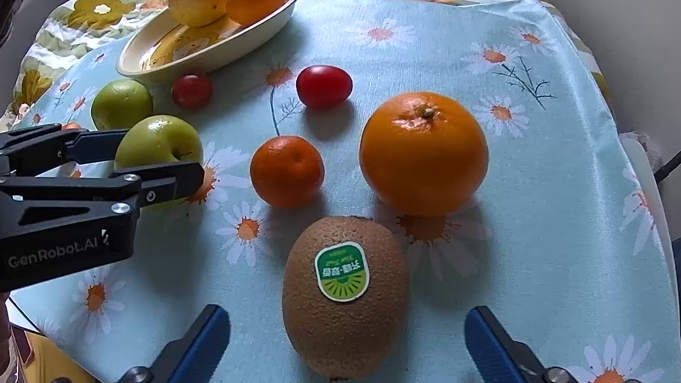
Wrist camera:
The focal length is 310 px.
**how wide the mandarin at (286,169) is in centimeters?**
approx. 3.6 cm

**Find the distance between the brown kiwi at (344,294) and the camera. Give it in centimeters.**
approx. 10.3 cm

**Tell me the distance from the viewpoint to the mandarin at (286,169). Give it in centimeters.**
approx. 13.9 cm

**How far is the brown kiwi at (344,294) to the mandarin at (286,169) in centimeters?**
approx. 6.6 cm

